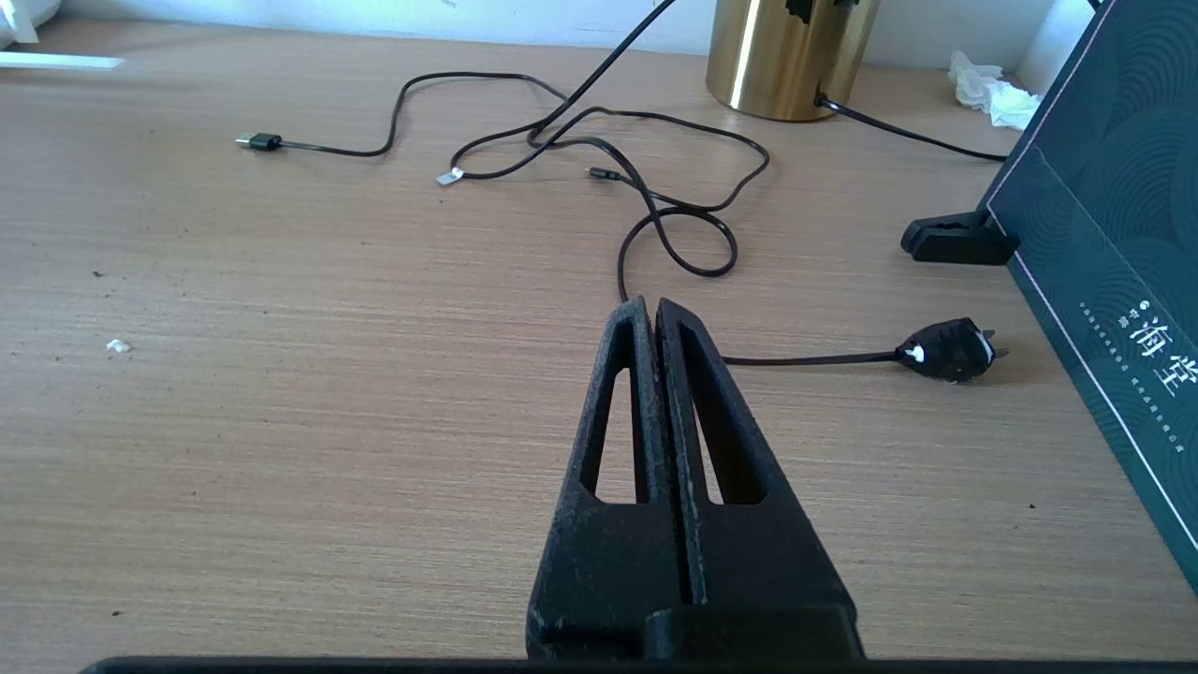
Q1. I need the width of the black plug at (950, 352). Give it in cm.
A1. 3.3 centimetres

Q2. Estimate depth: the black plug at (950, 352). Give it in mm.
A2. 323 millimetres

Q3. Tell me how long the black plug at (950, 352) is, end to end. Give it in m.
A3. 0.048 metres

